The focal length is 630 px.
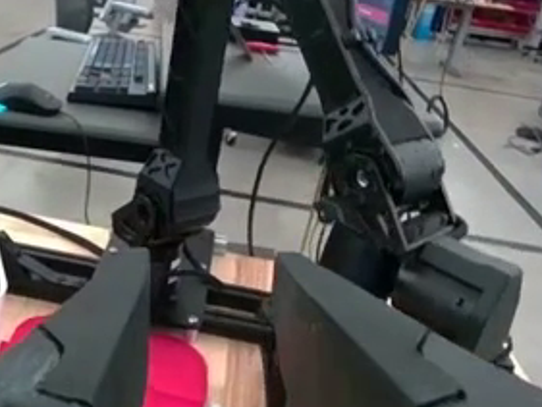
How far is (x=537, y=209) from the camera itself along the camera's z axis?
141.56 inches

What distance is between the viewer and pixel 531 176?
13.378 ft

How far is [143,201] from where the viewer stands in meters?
0.597

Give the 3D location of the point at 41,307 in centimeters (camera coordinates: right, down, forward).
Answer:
(-24.3, 11.1, 63.8)

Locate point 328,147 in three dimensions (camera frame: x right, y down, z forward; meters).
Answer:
(0.039, -0.041, 0.466)

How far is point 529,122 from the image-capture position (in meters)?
5.064

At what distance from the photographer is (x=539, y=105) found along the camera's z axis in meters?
5.419

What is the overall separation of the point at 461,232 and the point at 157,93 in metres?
0.713

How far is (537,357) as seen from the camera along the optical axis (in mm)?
2343

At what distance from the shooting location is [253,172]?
10.539 ft

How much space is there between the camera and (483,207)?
11.415 feet

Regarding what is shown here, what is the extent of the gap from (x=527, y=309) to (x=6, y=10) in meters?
4.177

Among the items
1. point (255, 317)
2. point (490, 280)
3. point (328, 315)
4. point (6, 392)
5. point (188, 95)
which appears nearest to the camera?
point (6, 392)

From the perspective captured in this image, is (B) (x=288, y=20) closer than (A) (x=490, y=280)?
No

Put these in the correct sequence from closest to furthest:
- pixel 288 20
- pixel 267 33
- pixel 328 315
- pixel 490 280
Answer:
pixel 328 315, pixel 490 280, pixel 288 20, pixel 267 33

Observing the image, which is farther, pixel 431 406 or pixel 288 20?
pixel 288 20

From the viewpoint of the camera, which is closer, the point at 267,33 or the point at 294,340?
the point at 294,340

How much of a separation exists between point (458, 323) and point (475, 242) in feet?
9.020

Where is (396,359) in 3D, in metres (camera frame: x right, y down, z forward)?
(0.013, 0.017, 0.072)

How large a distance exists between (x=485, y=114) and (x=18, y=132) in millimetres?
4659

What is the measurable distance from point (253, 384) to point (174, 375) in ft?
0.251

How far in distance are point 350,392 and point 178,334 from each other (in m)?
0.590

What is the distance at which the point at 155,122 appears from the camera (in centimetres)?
103.3
